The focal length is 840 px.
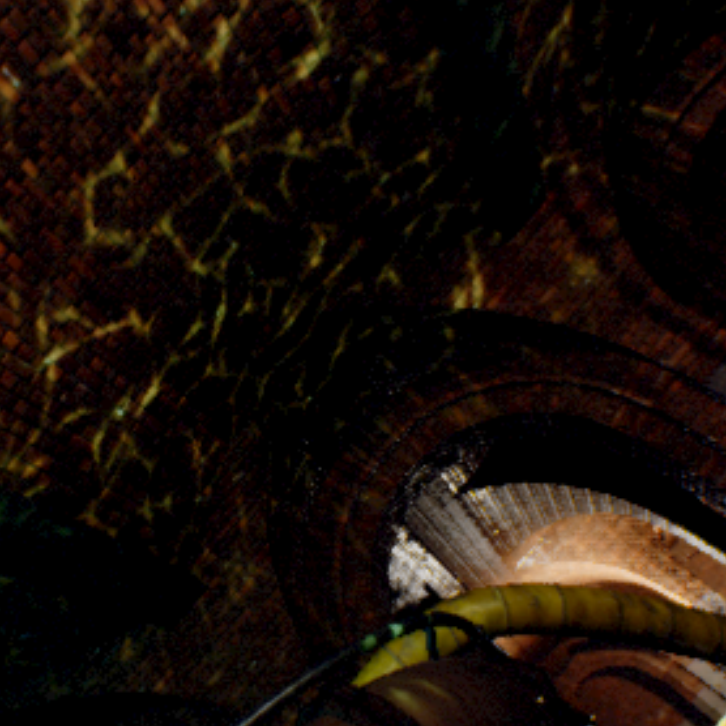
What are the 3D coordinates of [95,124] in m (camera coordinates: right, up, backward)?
(-1.65, 1.44, -5.04)

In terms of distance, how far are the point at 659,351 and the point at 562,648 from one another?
58.6ft

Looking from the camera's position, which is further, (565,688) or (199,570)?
(565,688)

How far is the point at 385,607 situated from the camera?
886 cm

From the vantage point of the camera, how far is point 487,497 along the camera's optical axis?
12.9m

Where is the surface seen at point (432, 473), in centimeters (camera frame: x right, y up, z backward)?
(72, -128, -952)

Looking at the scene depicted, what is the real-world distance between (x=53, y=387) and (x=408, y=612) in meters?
8.18

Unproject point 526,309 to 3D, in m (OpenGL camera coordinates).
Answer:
(1.54, 0.49, -8.66)

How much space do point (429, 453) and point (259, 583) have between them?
2351mm

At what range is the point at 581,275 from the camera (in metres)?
8.76

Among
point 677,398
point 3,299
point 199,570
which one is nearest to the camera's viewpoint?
point 3,299

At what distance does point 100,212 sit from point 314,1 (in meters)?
1.94

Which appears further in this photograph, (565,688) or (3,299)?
(565,688)

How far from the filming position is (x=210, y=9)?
17.0 feet

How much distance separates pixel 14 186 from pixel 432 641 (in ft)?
12.7

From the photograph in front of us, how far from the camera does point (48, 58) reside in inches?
182

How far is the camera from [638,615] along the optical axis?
7.13 metres

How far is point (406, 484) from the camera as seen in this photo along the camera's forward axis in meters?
9.18

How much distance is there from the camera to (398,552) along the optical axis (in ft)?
38.2

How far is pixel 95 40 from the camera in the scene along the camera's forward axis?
478cm

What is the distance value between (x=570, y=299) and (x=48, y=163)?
5.48 metres

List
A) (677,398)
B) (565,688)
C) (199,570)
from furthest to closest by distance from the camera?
(565,688) → (677,398) → (199,570)

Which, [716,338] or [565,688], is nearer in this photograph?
[716,338]
